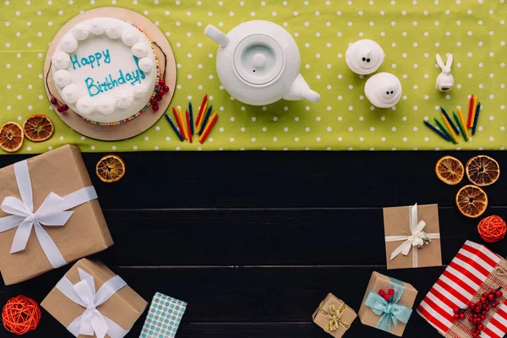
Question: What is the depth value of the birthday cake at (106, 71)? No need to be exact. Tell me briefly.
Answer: Measured from the camera, the birthday cake at (106, 71) is 45 in away.

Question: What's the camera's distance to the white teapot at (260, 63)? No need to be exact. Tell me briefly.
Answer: The distance from the camera to the white teapot at (260, 63) is 42 in.

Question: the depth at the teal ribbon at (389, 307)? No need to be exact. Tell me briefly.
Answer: The distance from the camera to the teal ribbon at (389, 307) is 46 in.

